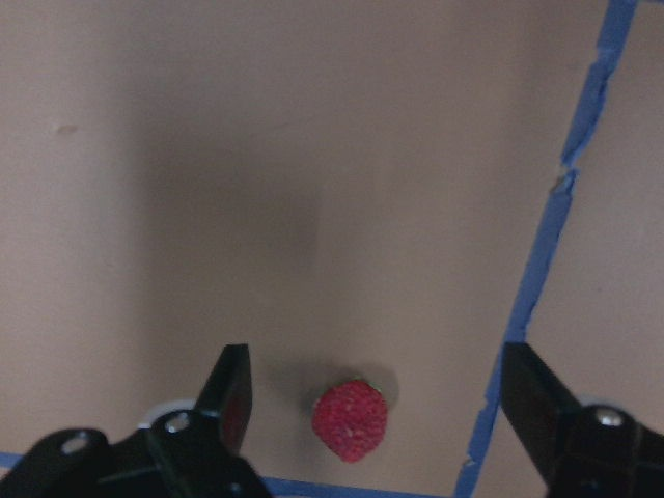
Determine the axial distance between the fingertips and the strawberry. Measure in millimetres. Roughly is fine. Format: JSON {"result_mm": 35}
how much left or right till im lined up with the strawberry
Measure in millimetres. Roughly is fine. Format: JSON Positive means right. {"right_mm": -9}
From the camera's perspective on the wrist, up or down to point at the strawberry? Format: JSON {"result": "down"}
